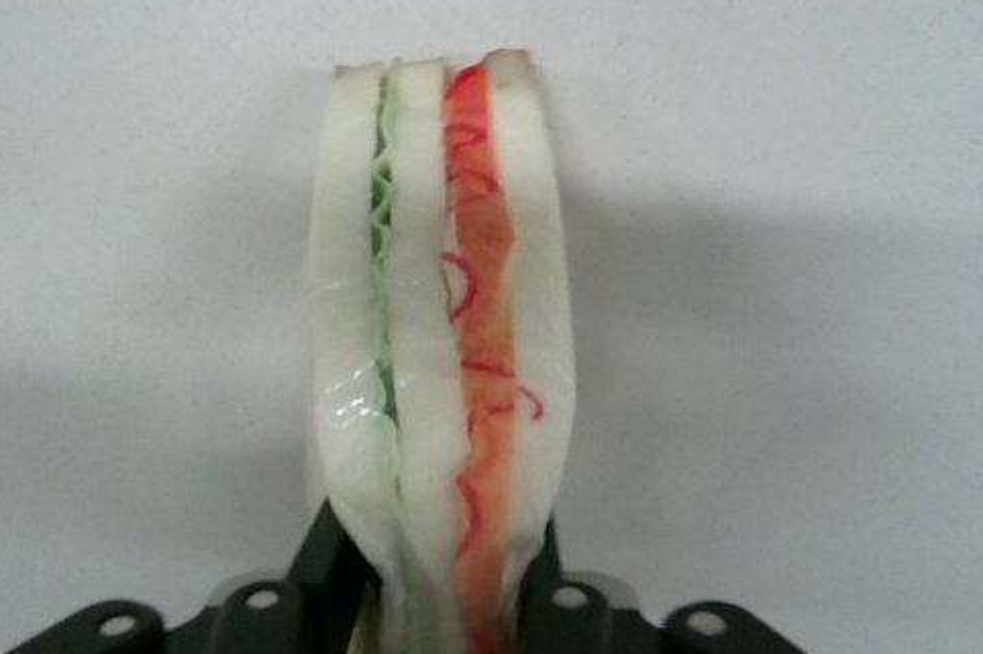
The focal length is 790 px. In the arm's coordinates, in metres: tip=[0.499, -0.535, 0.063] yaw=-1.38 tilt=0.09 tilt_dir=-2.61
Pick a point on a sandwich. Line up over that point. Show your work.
Sandwich: pixel (433, 371)
Going straight down, the gripper lands at: (442, 534)
Offset right in the picture ≈ 0.000 m
Offset up in the picture ≈ 0.044 m
Picture right, in the arm's axes = (cos(yaw), sin(yaw)) = (cos(-1.38), sin(-1.38)) = (0.190, -0.982)
Picture up, in the arm's axes = (-sin(yaw), cos(yaw)) = (0.982, 0.190)
Move = offset right × picture right + offset up × picture up = 0.000 × (0.190, -0.982) + 0.044 × (0.982, 0.190) = (0.043, 0.008) m
New position = tip + move = (0.499, -0.535) + (0.043, 0.008) = (0.542, -0.527) m
Length of the move = √(0.043² + 0.008²) = 0.044 m
Lined up already (within 0.02 m)? 0.044 ≥ 0.02, so no
